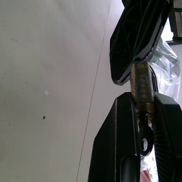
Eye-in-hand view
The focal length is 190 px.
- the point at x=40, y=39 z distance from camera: 9.1 inches.
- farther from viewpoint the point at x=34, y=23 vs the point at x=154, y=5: The point at x=34, y=23.
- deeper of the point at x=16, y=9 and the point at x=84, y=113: The point at x=84, y=113.
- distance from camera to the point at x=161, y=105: 3.0 inches.
